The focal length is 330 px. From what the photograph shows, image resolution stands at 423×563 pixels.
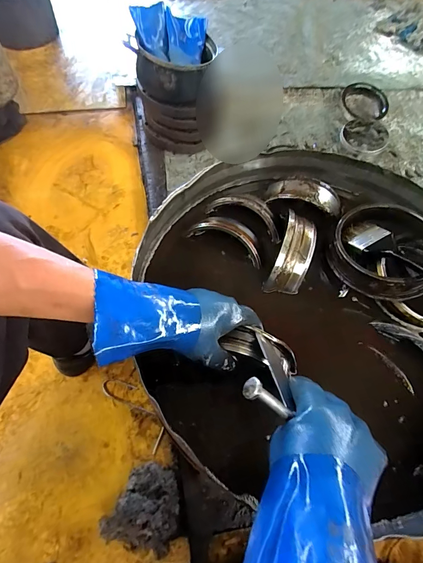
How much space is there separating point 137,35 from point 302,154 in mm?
629

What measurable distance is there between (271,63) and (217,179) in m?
1.069

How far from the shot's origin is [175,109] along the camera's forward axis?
0.996 m

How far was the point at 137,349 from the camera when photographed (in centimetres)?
34.5

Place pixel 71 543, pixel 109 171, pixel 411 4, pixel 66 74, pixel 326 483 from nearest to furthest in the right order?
1. pixel 326 483
2. pixel 71 543
3. pixel 109 171
4. pixel 66 74
5. pixel 411 4

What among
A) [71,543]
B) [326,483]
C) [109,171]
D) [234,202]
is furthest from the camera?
[109,171]

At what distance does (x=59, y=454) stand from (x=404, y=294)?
0.762 metres

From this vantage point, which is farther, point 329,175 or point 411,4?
point 411,4

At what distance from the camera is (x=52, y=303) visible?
0.339m

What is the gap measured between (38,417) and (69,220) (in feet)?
1.857

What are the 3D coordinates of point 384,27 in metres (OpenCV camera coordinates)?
(0.782, -1.148, 1.492)

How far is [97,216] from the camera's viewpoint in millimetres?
1025

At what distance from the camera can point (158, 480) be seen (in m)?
0.688

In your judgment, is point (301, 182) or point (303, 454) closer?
point (303, 454)

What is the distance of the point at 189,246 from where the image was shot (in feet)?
1.907

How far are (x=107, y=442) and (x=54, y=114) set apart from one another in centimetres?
109.8

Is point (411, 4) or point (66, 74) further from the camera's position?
point (411, 4)

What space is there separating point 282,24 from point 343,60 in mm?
341

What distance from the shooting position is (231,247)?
57.2 cm

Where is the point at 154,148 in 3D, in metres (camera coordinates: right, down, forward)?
(-0.192, -0.448, 1.115)

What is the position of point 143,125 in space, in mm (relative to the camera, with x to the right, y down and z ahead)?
(-231, -528, 1116)

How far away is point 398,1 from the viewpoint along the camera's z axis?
5.091ft

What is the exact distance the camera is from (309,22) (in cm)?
151.8
